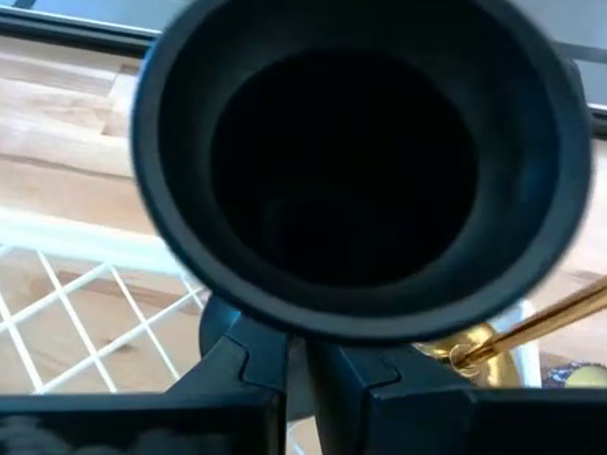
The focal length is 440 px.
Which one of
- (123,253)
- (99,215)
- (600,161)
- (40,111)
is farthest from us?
(600,161)

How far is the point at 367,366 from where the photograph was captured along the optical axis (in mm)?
68

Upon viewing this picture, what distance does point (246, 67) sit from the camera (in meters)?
0.075

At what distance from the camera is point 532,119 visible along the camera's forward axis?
6.5cm

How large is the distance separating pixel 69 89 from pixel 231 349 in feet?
1.424

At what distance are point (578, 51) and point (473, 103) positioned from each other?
207.3 cm

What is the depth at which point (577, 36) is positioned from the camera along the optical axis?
5.912ft

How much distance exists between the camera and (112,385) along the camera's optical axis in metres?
0.310

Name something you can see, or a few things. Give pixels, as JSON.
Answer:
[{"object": "cup", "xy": [358, 175]}]

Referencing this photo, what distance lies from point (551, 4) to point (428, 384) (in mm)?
2235

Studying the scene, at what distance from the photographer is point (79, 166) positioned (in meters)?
0.380

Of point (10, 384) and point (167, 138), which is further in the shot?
point (10, 384)

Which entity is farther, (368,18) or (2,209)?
(2,209)

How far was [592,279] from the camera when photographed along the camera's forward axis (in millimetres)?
388

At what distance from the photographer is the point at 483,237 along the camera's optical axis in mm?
68

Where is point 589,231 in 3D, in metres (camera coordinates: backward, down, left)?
(-0.407, 0.004, -0.245)

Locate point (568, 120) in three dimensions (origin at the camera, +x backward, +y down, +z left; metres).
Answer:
(-0.060, -0.014, -0.034)
